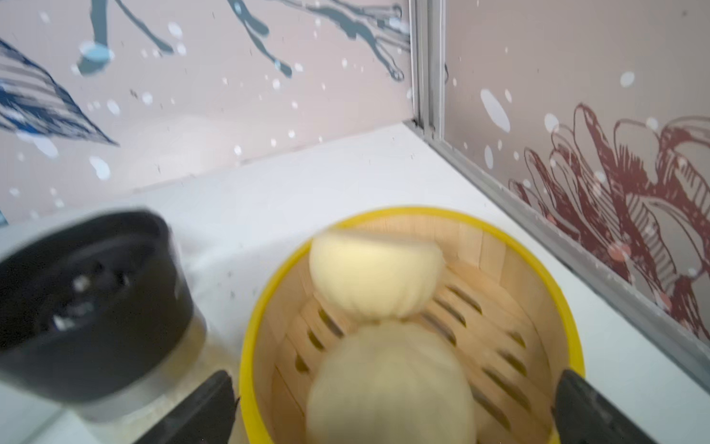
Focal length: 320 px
Prompt: I'd like the distance from the camera to pixel (192, 220).
Response: around 38.3 centimeters

Prompt: Please verify whether the lens is less than 6 centimeters from pixel (361, 436). Reply YES or NO.
Response: NO

Prompt: Next: pixel (96, 327) or pixel (627, 98), which is closer to the camera?
Response: pixel (96, 327)

